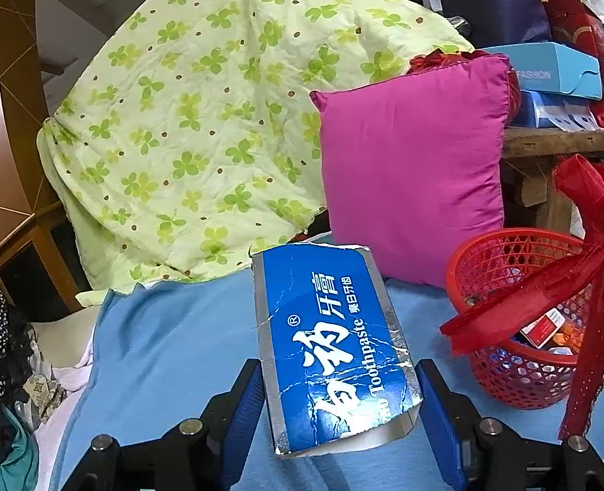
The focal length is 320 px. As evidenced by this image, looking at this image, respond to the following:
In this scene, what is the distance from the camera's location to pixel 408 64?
0.547 meters

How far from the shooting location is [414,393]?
0.096 metres

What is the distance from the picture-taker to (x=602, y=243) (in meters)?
0.107

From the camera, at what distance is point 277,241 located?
997 mm

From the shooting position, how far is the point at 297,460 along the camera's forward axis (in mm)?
296

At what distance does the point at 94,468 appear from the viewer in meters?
0.051

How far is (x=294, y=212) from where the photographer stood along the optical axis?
1.017 m

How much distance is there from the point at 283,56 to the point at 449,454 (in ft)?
3.059

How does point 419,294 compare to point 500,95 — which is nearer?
point 500,95

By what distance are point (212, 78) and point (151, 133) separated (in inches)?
11.22

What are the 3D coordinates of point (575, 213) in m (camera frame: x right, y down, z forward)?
(0.700, -0.111, 0.591)

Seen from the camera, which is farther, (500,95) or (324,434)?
(500,95)

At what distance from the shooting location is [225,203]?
104.5 centimetres

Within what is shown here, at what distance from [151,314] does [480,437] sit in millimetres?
807

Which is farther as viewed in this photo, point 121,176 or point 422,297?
point 121,176

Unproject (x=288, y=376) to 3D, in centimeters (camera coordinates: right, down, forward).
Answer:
(-0.5, 4.5, 10.3)

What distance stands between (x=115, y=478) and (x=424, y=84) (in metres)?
0.501

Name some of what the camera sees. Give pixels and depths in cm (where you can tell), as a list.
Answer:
- green clover quilt [193,111]: 100.8 cm
- blue cloth [173,369]: 54.3 cm
- crumpled blue toothpaste box [332,342]: 11.1 cm
- magenta pillow [414,157]: 42.1 cm
- red mesh basket [506,374]
